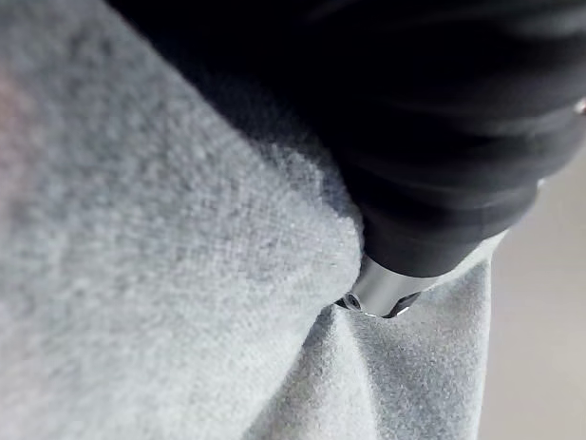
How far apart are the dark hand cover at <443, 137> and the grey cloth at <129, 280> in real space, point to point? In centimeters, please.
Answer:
Measured in 3D, the distance from the dark hand cover at <443, 137> to the grey cloth at <129, 280> is 6.3 cm.
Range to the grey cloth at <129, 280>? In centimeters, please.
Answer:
From where the picture was taken, the grey cloth at <129, 280> is about 5.1 cm away.
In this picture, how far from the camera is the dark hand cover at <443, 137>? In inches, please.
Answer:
From the viewpoint of this photo, the dark hand cover at <443, 137> is 2.1 in away.
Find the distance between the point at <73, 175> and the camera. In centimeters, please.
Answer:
The point at <73, 175> appears at a camera distance of 4.5 cm.
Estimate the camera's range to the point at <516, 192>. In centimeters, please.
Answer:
The point at <516, 192> appears at a camera distance of 6.4 cm.
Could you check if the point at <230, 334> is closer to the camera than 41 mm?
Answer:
No
